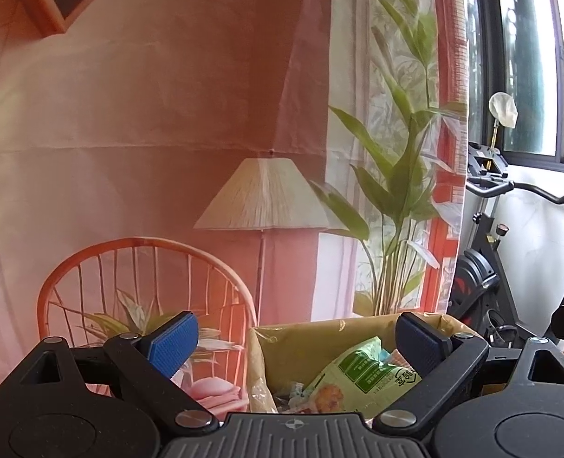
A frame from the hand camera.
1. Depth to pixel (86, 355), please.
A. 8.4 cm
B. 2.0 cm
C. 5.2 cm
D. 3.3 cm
A
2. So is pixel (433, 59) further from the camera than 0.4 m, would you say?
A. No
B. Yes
B
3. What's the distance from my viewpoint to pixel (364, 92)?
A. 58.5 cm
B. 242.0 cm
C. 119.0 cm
A
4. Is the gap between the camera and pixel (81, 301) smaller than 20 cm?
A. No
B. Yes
A
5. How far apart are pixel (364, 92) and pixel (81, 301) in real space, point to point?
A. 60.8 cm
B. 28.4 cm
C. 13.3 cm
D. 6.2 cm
A
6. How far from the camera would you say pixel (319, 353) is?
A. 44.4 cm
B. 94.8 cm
A
